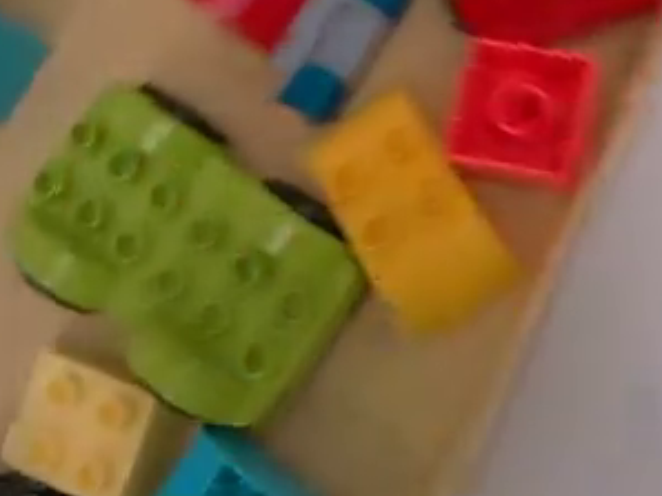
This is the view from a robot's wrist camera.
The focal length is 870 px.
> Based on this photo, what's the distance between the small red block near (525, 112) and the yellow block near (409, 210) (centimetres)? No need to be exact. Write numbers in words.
four centimetres
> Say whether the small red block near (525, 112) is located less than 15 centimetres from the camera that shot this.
no
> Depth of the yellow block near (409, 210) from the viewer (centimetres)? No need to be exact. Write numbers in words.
twenty-one centimetres
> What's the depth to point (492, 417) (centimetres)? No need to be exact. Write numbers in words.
twenty-two centimetres
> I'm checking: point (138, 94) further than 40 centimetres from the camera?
no
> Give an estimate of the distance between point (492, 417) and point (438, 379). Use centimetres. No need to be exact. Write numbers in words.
two centimetres
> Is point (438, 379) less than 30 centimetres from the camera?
yes
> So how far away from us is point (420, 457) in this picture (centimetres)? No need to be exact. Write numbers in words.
twenty-two centimetres
